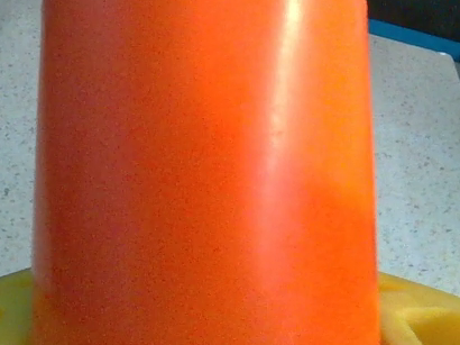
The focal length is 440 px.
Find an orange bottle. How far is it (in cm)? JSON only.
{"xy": [203, 150], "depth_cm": 4.7}
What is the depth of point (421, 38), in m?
0.63
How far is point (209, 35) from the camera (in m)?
0.05
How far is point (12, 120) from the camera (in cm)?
39.0
